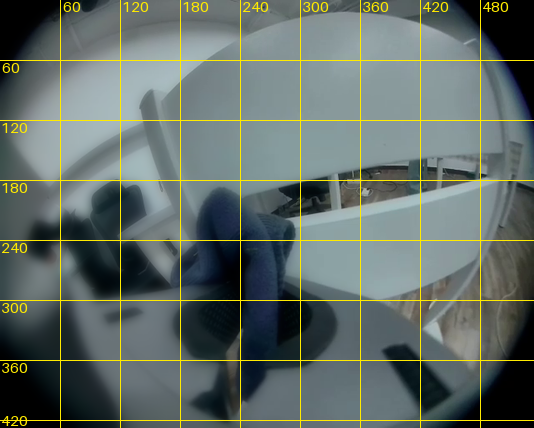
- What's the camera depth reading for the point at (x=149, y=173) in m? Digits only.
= 0.85
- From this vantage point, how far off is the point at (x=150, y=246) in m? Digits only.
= 0.24
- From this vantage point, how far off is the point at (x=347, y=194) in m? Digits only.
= 1.50
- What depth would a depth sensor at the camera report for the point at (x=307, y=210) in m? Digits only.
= 1.26
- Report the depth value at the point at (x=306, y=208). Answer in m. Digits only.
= 1.27
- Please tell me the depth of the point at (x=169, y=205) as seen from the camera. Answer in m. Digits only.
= 0.24
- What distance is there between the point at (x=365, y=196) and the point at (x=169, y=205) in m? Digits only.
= 1.81
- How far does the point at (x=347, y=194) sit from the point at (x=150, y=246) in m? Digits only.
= 1.91
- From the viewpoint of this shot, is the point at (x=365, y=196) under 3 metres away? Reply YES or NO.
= YES
